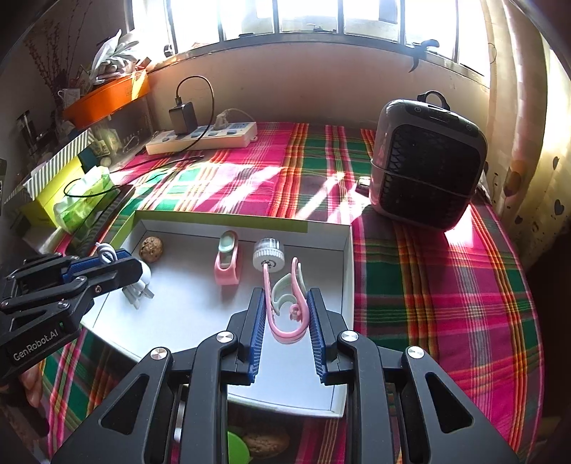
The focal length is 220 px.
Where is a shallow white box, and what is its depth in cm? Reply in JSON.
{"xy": [323, 230], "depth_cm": 18.9}
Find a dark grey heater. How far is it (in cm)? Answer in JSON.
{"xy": [427, 161], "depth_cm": 15.9}
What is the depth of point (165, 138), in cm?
39.6
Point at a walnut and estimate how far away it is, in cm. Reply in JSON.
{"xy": [151, 248], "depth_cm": 19.2}
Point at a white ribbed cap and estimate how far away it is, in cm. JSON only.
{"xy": [268, 253], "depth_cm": 17.4}
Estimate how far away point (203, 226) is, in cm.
21.3
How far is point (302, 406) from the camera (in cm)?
11.9
